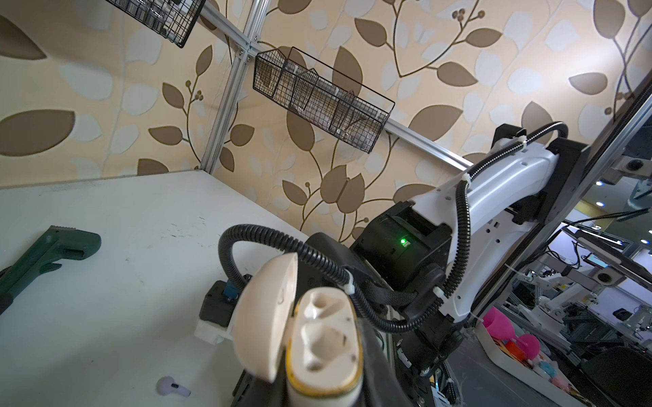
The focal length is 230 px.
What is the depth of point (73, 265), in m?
0.316
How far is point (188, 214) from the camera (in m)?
0.540
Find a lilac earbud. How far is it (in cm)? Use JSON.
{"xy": [166, 386], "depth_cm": 25.3}
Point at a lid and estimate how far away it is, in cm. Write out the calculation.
Pixel: (263, 308)
Opposite edges: (236, 307), (288, 318)
Apparent size = √((288 - 236)² + (318 - 307)²) = 53 px
Physical size ≈ 1.7 cm
Distance = focal length · physical size / apparent size = 230 · 1.7 / 53 = 7.4 cm
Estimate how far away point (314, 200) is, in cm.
79.1
